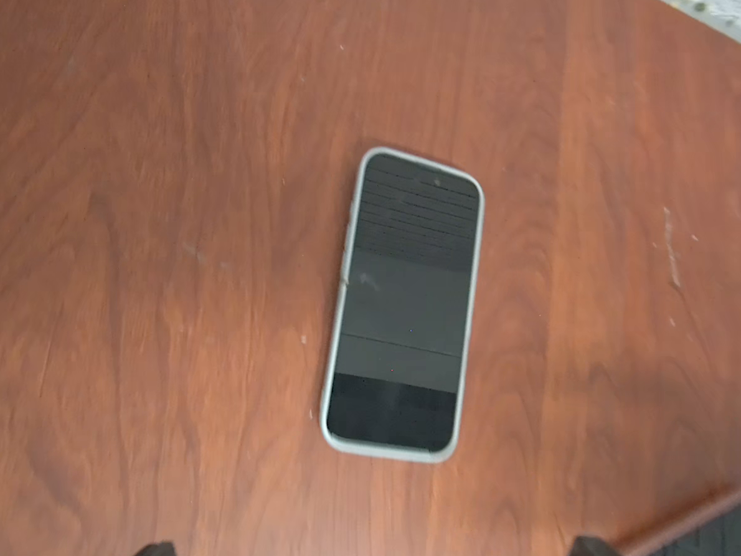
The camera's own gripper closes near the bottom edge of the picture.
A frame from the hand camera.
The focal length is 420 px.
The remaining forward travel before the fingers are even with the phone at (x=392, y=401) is 11 cm.
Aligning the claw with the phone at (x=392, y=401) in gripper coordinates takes 1 cm to the right and 5 cm down.
